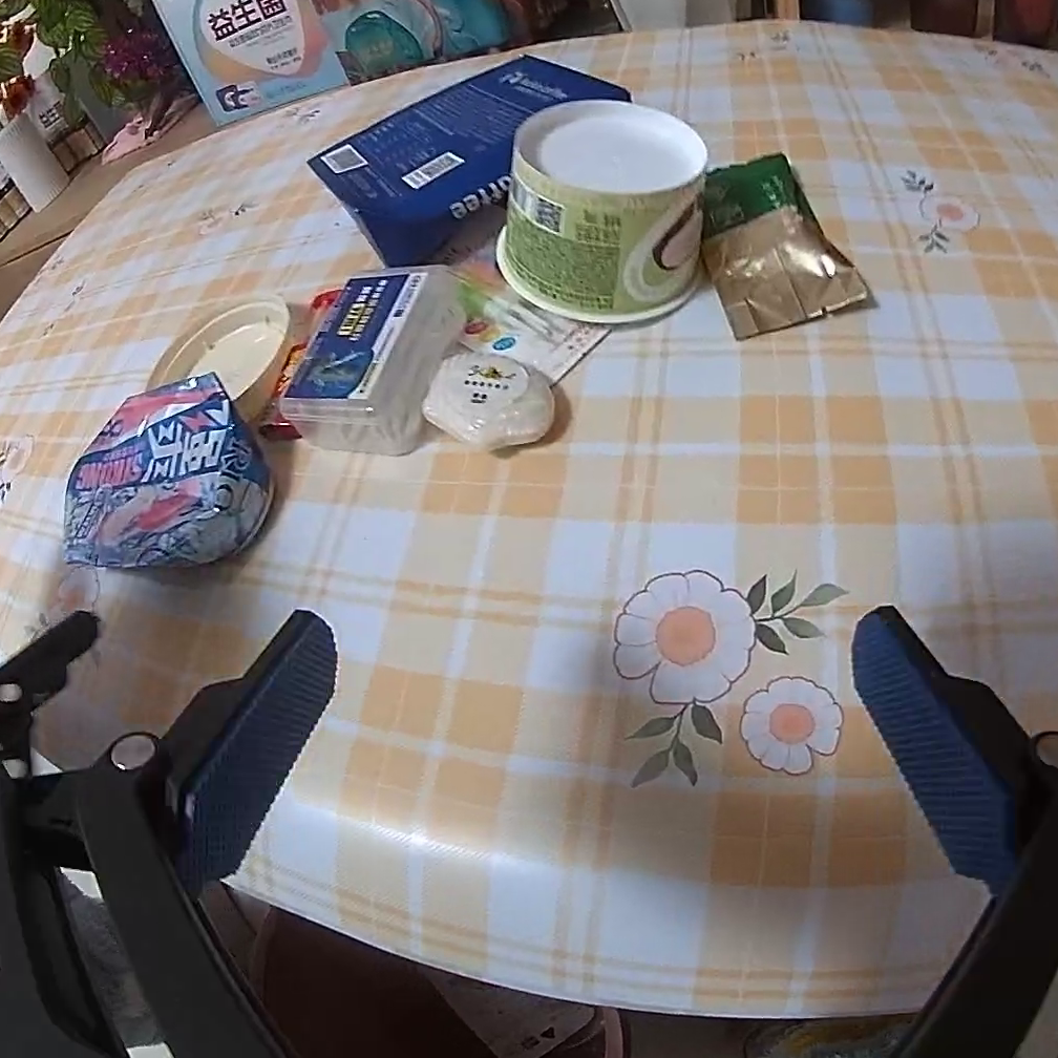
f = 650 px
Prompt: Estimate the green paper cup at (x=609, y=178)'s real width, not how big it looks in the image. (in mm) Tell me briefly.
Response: The width across the green paper cup at (x=609, y=178) works out to 70 millimeters.

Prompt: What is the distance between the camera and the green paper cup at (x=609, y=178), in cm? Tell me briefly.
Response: Along the camera's viewing axis, the green paper cup at (x=609, y=178) is 21.5 centimeters out.

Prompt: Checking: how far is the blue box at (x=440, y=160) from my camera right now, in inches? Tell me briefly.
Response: The blue box at (x=440, y=160) is at a depth of 11.4 inches.

